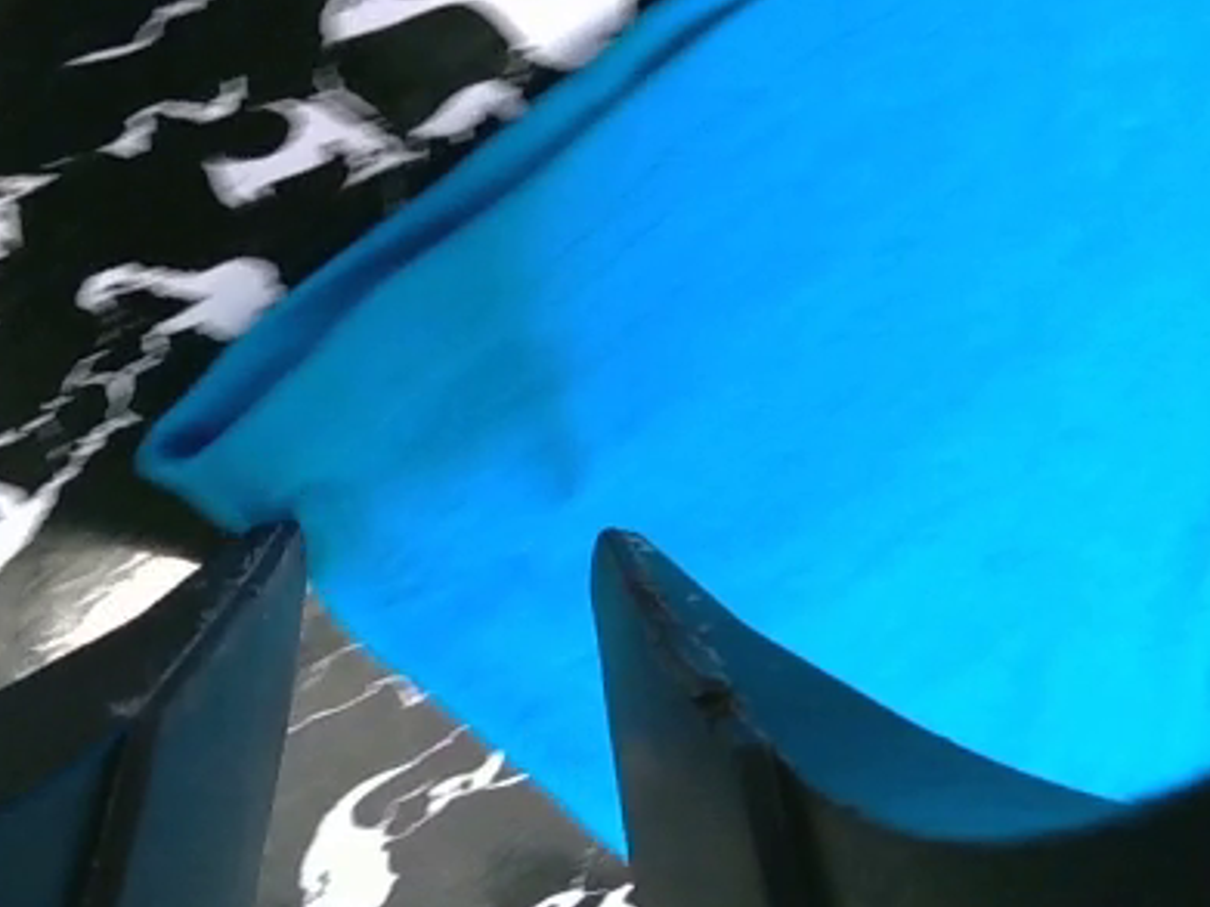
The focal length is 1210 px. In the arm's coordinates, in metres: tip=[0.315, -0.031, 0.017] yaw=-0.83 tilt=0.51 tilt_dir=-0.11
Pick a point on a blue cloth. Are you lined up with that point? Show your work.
Blue cloth: pixel (960, 280)
Where the gripper would land: (413, 526)
Gap right in the picture ≈ 0.082 m
Gap up in the picture ≈ 0.021 m
Picture right, in the arm's axes = (cos(yaw), sin(yaw)) = (cos(-0.83), sin(-0.83)) = (0.675, -0.738)
Picture up, in the arm's axes = (-sin(yaw), cos(yaw)) = (0.738, 0.675)
Move = gap right · picture right + gap up · picture up = 0.082 · (0.675, -0.738) + 0.021 · (0.738, 0.675) = (0.071, -0.046) m
New position = tip + move = (0.315, -0.031) + (0.071, -0.046) = (0.386, -0.077) m
Length of the move = √(0.071² + (-0.046)²) = 0.085 m
Lined up (within 0.02 m)? 0.085 ≥ 0.02, so no
